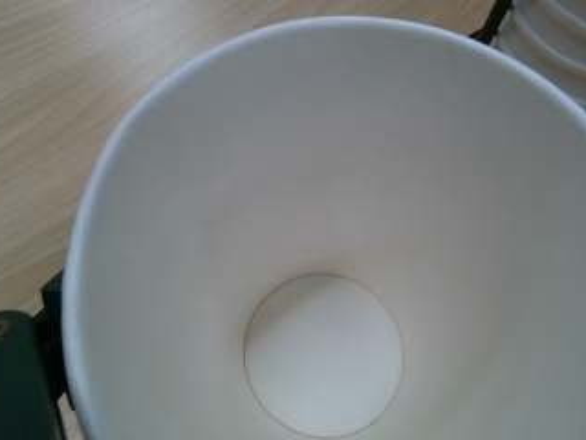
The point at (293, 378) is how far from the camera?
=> The camera is 142 mm from the point at (293, 378).
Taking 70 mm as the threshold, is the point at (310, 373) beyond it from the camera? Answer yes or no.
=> yes
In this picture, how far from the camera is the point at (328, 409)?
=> Estimated at 138 mm.
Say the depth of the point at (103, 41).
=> It's 233 mm away.
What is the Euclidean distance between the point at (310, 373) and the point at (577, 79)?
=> Around 152 mm.
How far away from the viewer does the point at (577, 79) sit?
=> I'd estimate 151 mm.
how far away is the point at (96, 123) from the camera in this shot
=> Around 204 mm.
